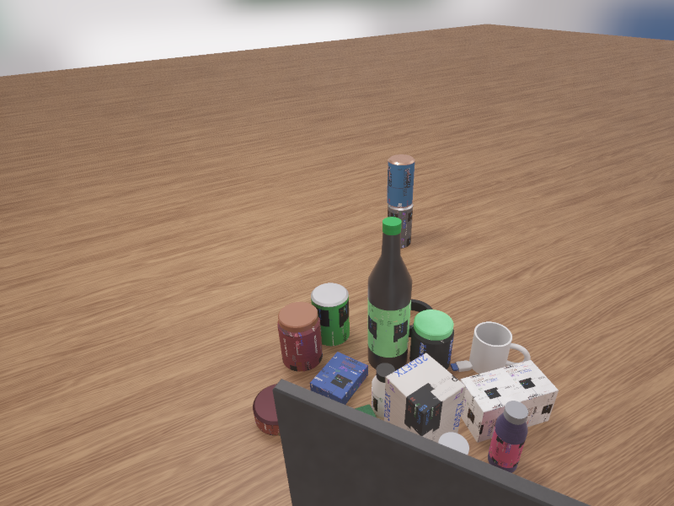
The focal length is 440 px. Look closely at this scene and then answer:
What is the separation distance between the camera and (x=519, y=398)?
0.675 metres

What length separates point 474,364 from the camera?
815 mm

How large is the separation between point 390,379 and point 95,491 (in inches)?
18.84

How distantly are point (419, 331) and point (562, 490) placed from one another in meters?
0.305

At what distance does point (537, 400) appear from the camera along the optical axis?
2.237 feet

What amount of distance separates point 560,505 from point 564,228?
1.229m

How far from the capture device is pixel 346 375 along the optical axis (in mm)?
788

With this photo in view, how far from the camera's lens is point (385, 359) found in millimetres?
808

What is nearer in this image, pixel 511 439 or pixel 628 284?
pixel 511 439

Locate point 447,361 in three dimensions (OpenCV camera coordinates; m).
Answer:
(0.203, 0.198, 0.806)

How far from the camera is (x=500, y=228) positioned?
1.263m

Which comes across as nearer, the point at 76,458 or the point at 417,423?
the point at 417,423

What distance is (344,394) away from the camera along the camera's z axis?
2.471 ft

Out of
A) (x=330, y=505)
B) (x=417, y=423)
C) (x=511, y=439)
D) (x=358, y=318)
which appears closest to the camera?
(x=330, y=505)

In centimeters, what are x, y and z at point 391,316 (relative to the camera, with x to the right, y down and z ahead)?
(9.3, 10.9, 75.2)

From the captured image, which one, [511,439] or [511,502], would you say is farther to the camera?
[511,439]

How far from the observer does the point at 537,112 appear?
7.369ft

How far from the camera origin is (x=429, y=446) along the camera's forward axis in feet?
0.625

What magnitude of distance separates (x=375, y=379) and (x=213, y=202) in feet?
3.230

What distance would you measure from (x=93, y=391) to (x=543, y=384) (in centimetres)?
78.7

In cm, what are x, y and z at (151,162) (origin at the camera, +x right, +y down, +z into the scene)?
(-77.5, -37.8, 183.7)

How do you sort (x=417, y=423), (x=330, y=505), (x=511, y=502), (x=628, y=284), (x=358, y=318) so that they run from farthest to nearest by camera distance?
(x=628, y=284), (x=358, y=318), (x=417, y=423), (x=330, y=505), (x=511, y=502)

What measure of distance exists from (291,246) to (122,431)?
624mm
